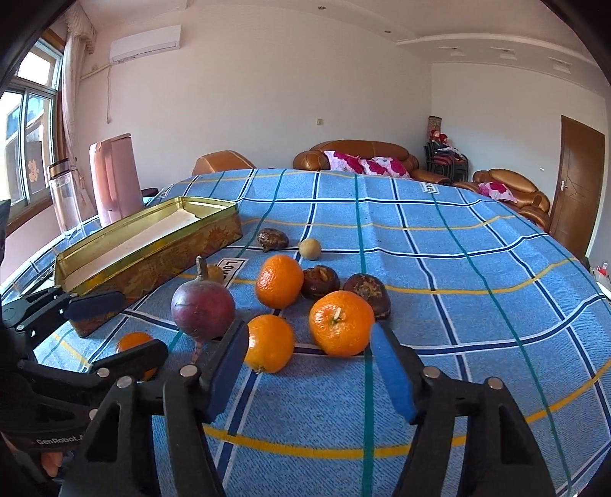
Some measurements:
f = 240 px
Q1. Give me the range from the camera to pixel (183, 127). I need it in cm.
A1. ~190.4 cm

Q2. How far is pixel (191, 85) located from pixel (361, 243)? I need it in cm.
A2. ~264.5 cm

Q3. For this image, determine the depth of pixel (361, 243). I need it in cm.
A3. ~31.2 cm

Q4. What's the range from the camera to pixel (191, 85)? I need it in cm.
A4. ~170.6 cm

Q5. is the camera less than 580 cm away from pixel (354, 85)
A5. yes

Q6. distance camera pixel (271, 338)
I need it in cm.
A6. ~14.1 cm

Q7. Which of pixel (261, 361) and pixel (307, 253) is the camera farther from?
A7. pixel (307, 253)

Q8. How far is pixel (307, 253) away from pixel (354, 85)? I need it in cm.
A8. ~339.2 cm

